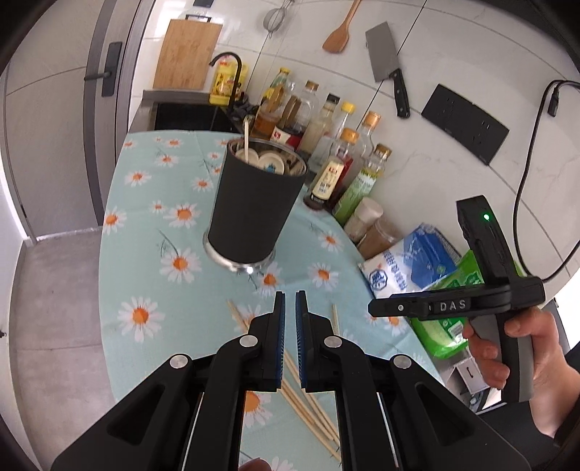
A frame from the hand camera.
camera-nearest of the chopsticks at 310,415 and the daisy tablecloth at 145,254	the chopsticks
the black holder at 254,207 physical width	9.6cm
